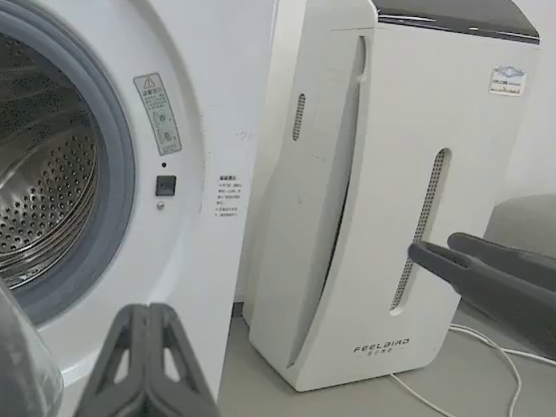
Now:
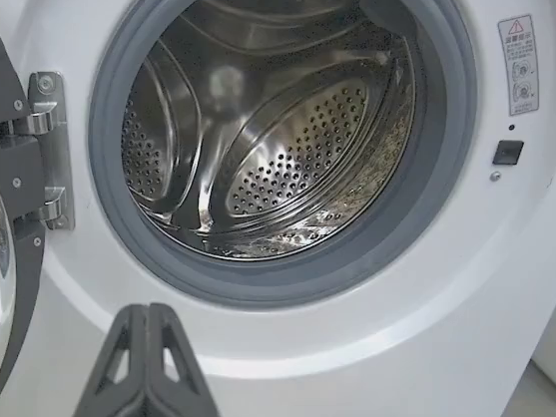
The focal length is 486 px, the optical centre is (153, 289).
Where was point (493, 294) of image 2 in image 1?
[180, 305]
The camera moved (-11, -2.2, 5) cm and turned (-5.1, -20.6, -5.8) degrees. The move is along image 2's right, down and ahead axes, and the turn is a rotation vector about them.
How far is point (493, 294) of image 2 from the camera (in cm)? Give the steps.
In image 1: (180, 305)
Lens distortion: too large to triangulate
Depth by eye ≈ 47.8 cm
